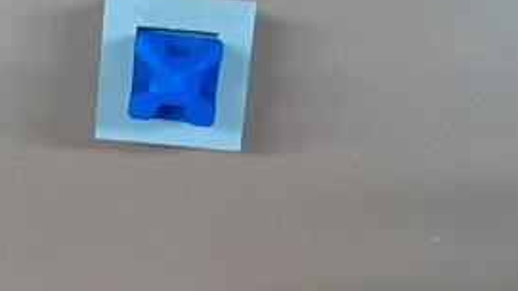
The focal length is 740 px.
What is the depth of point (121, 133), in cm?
46.0
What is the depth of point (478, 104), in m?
0.527
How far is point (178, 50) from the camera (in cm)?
44.5
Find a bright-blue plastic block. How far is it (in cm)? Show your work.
Pixel: (176, 50)
Endpoints: (101, 63), (248, 76)
Size in pixels = sqrt((248 - 101)**2 + (76 - 63)**2) = 148 px
Physical size ~ 8.9 cm
Depth = focal length * physical size / size in pixels = 740 * 8.9 / 148 = 44.5 cm
